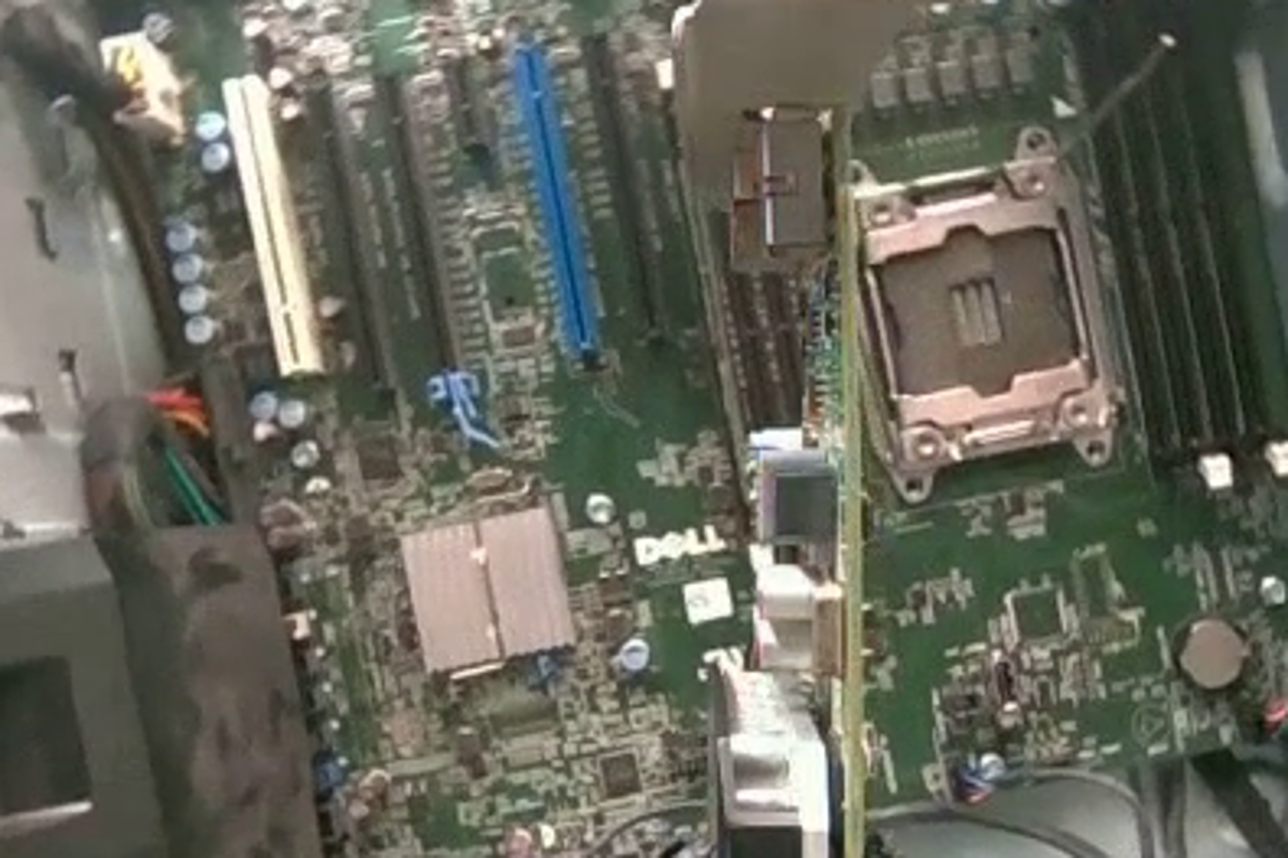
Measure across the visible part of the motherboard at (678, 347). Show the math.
True span ≈ 31.1 cm
Edge pixels: (218, 425), (1260, 250)
Apparent span = sqrt((1260 - 218)^2 + (425 - 250)^2) = 1057 px
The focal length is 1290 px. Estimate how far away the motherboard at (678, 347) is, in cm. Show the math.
Depth = focal length * true span / apparent span = 1290 * 31.1 / 1057 = 38.0 cm
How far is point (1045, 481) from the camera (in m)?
0.387
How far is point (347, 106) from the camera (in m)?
0.377
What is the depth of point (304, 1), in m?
0.377
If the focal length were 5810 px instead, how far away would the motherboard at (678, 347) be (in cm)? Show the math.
Depth = focal length * true span / apparent span = 5810 * 31.1 / 1057 = 170.9 cm
